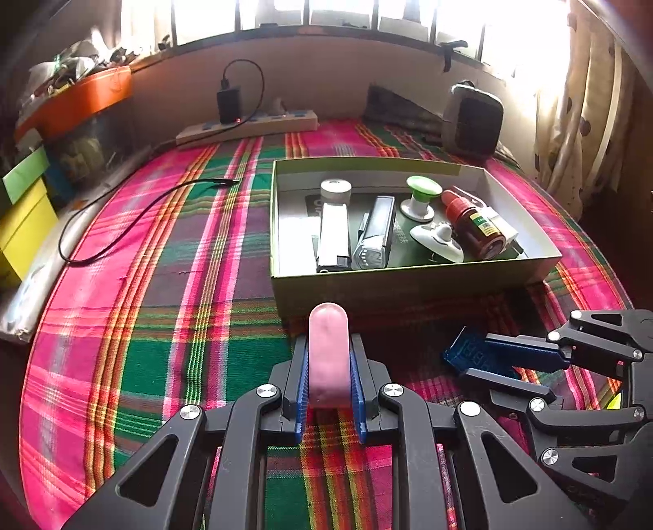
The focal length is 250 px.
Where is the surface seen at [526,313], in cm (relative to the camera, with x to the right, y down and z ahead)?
(15.9, 2.9, 15.2)

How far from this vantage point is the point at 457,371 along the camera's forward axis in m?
0.12

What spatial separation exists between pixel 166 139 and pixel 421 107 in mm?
556

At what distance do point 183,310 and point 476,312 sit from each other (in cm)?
20.0

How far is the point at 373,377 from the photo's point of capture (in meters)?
0.09

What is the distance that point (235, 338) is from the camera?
136 millimetres

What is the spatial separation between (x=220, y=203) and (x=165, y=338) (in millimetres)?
146

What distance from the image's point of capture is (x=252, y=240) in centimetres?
19.1

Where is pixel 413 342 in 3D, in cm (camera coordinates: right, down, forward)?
(5.1, 3.8, 13.8)

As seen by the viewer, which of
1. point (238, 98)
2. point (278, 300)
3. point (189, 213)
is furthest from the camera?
point (238, 98)

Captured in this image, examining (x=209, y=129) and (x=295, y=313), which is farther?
(x=209, y=129)

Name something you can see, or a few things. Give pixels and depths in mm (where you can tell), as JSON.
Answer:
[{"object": "smooth pink rounded stick", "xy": [328, 355], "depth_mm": 103}, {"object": "black charger", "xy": [229, 105], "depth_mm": 340}, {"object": "dark grey bike light", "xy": [375, 232], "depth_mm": 156}, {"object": "red-brown bottle", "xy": [475, 228], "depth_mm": 172}, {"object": "black cable", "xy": [141, 216]}, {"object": "green-topped white spool", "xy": [422, 196], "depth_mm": 194}]

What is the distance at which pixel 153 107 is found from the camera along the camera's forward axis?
0.35 metres

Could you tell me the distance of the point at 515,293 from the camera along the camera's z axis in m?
0.16

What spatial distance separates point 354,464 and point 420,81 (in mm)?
636

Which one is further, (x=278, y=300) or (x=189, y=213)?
(x=189, y=213)

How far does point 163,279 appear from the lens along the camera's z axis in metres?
0.16

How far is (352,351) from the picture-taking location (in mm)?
106
